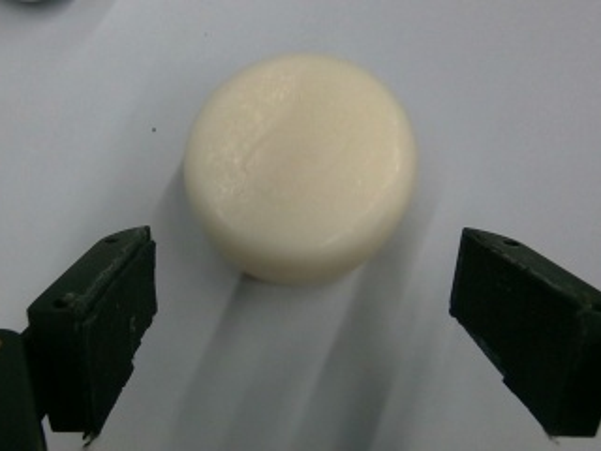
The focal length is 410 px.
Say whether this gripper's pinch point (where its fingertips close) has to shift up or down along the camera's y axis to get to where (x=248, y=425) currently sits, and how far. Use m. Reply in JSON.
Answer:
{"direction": "down", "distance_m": 0.054}

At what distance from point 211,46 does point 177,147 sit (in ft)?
0.152

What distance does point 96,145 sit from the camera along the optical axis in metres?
0.150

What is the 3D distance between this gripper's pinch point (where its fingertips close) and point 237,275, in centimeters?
3.3

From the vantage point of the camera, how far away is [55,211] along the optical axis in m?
0.143

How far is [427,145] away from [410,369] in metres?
0.077

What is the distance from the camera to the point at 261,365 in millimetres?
129

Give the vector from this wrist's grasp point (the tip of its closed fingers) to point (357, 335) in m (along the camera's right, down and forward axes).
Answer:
(0.017, 0.028, 0.018)

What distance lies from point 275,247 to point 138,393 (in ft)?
0.229

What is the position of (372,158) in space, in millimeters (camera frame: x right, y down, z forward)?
(19, -18, 111)

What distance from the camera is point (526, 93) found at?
157 mm

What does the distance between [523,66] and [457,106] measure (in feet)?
0.101

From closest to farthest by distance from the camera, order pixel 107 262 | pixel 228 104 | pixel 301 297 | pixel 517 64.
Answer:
pixel 107 262, pixel 228 104, pixel 301 297, pixel 517 64

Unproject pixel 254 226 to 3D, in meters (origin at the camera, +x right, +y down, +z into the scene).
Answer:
(-0.012, 0.000, 0.105)

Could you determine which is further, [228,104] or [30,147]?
[30,147]

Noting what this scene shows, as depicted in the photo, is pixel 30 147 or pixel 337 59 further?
pixel 30 147

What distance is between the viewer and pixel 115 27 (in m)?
0.164

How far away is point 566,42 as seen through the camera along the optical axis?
163 millimetres

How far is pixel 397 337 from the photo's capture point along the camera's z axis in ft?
0.432

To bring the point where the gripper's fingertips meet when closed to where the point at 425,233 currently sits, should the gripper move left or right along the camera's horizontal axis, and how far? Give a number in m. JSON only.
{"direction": "right", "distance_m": 0.041}

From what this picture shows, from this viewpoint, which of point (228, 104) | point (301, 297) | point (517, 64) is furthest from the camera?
point (517, 64)

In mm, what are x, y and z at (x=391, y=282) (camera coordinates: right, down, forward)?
(30, 19, 137)

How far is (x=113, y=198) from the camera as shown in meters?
0.144

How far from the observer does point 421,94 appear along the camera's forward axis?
156 millimetres

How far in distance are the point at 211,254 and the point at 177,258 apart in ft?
0.039

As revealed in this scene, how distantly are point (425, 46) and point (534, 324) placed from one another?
0.410 ft

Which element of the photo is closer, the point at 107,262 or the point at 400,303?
the point at 107,262
